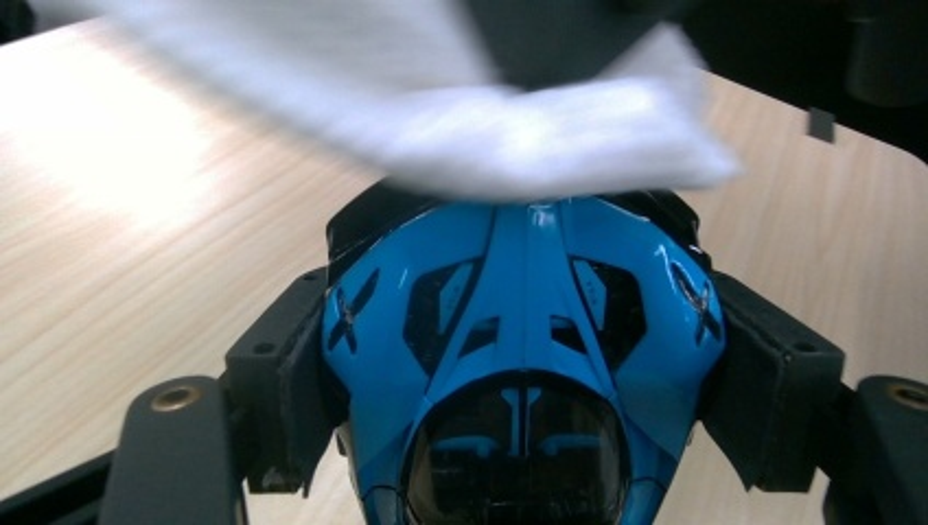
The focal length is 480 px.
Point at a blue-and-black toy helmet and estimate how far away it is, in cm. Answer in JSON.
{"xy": [524, 337], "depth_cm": 6.9}
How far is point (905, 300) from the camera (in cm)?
28.6
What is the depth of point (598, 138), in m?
0.063
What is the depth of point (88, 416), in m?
0.188
